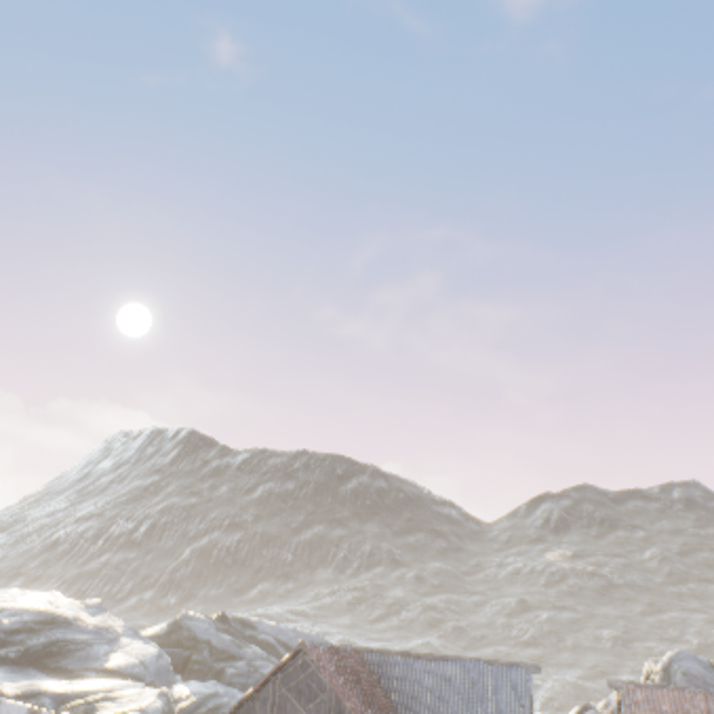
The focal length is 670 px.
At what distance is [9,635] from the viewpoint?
104 feet

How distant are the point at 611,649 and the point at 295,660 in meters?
70.4

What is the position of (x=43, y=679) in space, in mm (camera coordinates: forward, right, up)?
(29057, -14702, -15147)

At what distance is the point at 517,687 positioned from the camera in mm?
28717

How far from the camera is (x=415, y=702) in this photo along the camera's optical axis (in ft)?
93.6

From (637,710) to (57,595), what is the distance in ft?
103

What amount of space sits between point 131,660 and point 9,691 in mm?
8848

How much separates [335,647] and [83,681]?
42.9 ft

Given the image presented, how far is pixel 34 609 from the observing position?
114 feet

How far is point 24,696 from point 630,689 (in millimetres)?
24897

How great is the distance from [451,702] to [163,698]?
39.7 ft

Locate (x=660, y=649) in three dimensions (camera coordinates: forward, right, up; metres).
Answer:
(84.57, 34.24, -34.88)

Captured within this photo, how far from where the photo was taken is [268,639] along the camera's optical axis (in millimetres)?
44156

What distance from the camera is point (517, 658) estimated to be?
8001 cm

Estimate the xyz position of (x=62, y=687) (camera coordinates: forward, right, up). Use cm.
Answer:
(2824, -1338, -1503)

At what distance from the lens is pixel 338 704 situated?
2389 cm

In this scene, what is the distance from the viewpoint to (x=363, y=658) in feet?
100

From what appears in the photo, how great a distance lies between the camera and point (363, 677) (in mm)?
27843
